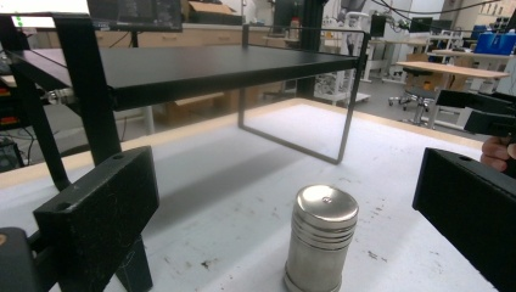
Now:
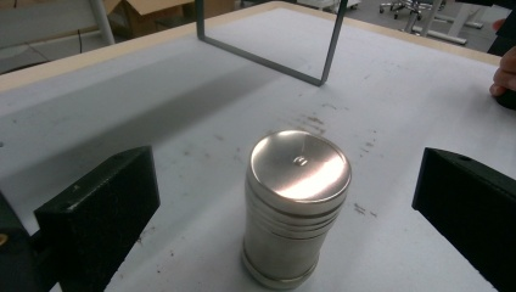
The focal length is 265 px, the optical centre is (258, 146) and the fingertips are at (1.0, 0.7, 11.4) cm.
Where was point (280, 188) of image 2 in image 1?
[316, 213]
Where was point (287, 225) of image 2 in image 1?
[321, 238]
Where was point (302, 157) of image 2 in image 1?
[328, 198]
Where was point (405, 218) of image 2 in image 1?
[410, 264]
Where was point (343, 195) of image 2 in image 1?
[355, 219]
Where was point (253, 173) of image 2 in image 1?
[300, 206]
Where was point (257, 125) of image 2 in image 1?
[288, 192]
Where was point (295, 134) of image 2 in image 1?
[324, 187]
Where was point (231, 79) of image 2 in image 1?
[266, 158]
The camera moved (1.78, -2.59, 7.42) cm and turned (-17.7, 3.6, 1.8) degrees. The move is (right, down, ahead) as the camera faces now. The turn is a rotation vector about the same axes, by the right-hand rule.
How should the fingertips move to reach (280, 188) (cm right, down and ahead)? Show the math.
In image 1: (316, 213)
Lens distortion: small
Corrected for the turn = (316, 213) rotated by (17.7, -3.6, -1.8) degrees = (298, 128)
Disparity in y = 128 - 188 = -60 px
Pixels from centre = 128 - 146 = -18 px
Depth = (focal length * move down - pixels from centre * move ahead) / disparity = (265 * (-2.59) - (-18) * 7.42) / (-60) = (-686.35 - (-133.56)) / (-60) = -552.79 / (-60) = 9.2 cm
Right of the camera = (x - centre x) * depth / focal length = (280 - 258) * 9.2 / 265 = 0.8 cm
Down from the camera = (y - centre y) * depth / focal length = (188 - 146) * 9.2 / 265 = 1.5 cm
From the fingertips = (right, down, depth) - fingertips = (0.8, 1.5, 9.2) - (1.0, 0.7, 11.4) = (-0.2, 0.8, -2.2) cm
Between the fingers? yes
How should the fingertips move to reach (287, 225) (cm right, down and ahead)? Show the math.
In image 1: (321, 238)
Lens distortion: small
Corrected for the turn = (321, 238) rotated by (17.7, -3.6, -1.8) degrees = (302, 150)
Disparity in y = 150 - 225 = -75 px
Pixels from centre = 150 - 146 = 4 px
Depth = (focal length * move down - pixels from centre * move ahead) / disparity = (265 * (-2.59) - 4 * 7.42) / (-75) = (-686.35 - 29.68) / (-75) = -716.03 / (-75) = 9.5 cm
Right of the camera = (x - centre x) * depth / focal length = (287 - 258) * 9.5 / 265 = 1.0 cm
Down from the camera = (y - centre y) * depth / focal length = (225 - 146) * 9.5 / 265 = 2.8 cm
From the fingertips = (right, down, depth) - fingertips = (1.0, 2.8, 9.5) - (1.0, 0.7, 11.4) = (0.0, 2.1, -1.9) cm
Between the fingers? maybe
